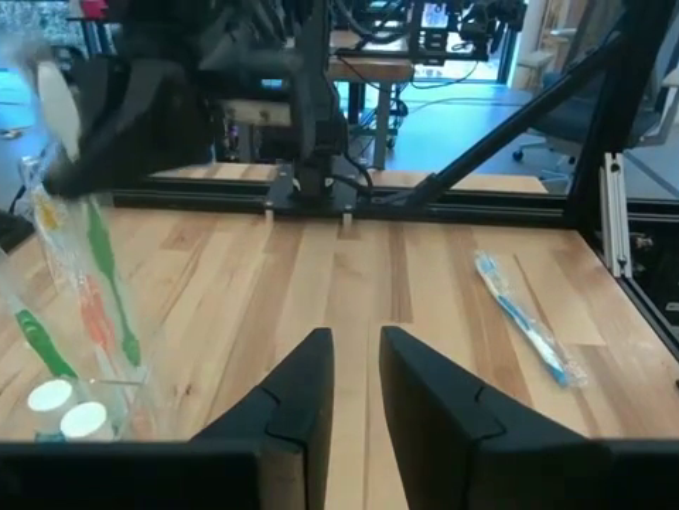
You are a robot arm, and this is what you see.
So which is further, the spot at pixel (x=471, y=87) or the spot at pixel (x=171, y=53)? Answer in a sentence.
Comparing the spot at pixel (x=171, y=53) and the spot at pixel (x=471, y=87), the more distant object is the spot at pixel (x=471, y=87).
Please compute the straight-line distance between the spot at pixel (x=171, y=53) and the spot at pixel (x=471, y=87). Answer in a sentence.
The Euclidean distance from the spot at pixel (x=171, y=53) to the spot at pixel (x=471, y=87) measures 414.3 cm.
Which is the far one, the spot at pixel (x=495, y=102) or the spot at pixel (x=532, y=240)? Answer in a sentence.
Depth comparison of the spot at pixel (x=495, y=102) and the spot at pixel (x=532, y=240): the farther is the spot at pixel (x=495, y=102).
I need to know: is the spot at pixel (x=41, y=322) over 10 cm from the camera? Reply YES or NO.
YES.
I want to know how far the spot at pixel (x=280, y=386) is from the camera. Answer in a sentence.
From where the picture was taken, the spot at pixel (x=280, y=386) is about 7.3 cm away.
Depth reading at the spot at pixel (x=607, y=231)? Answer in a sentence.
The distance between the camera and the spot at pixel (x=607, y=231) comes out to 55.4 cm.
